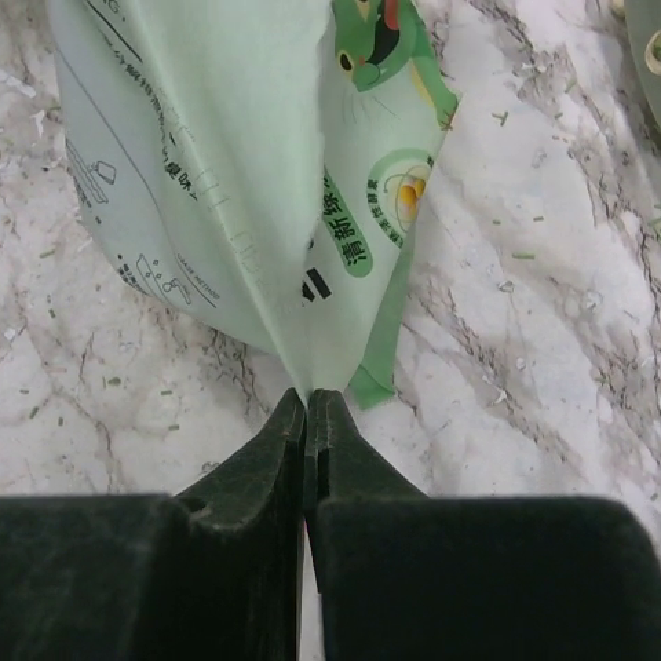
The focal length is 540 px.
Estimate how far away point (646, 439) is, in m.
0.265
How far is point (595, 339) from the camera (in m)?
0.278
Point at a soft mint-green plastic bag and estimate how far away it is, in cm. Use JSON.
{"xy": [254, 143], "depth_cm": 13.8}
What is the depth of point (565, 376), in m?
0.274
